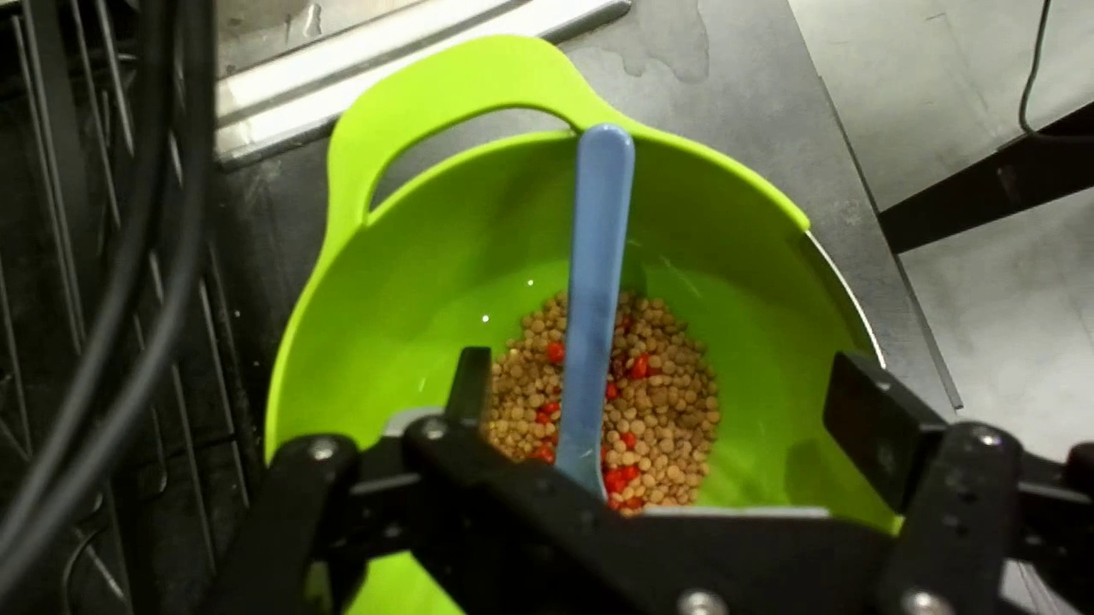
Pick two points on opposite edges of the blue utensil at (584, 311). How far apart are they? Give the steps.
Actual size ≈ 1.6 cm
Edge pixels: (568, 310), (615, 313)
Size in pixels = √((615 − 568)² + (313 − 310)²) = 47 px
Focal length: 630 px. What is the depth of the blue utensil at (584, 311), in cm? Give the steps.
Depth = focal length × actual size / size in pixels = 630 × 1.6 / 47 = 21.4 cm
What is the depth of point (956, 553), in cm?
7.8
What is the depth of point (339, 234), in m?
0.197
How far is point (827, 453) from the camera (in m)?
0.213
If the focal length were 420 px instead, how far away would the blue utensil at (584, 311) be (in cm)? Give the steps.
Depth = focal length × actual size / size in pixels = 420 × 1.6 / 47 = 14.3 cm
